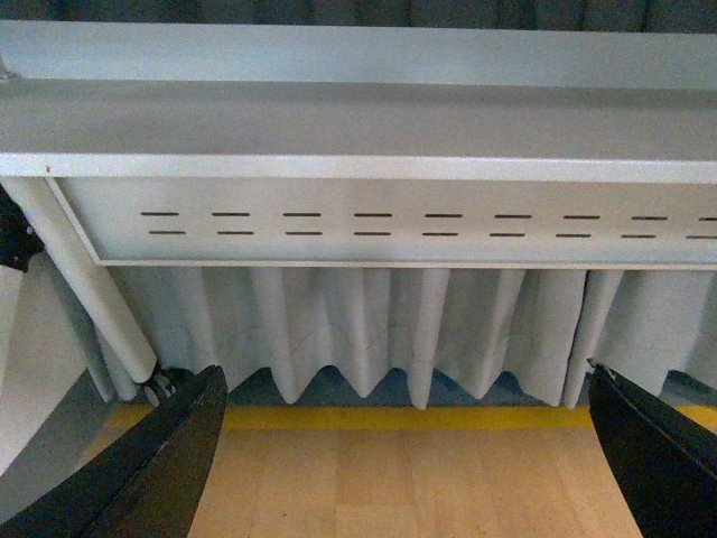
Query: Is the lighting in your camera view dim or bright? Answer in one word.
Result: Dim
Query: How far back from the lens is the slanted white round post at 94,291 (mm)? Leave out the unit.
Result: 588
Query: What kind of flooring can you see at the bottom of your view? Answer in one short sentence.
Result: The floor looks like light brown wood planks.
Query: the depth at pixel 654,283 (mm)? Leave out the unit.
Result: 687
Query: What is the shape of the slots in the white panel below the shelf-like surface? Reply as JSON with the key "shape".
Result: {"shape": "thin horizontal rectangle"}
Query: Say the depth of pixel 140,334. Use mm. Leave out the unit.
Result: 716
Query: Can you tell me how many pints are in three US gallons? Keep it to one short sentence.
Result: Three US gallons equal 24 US pints.
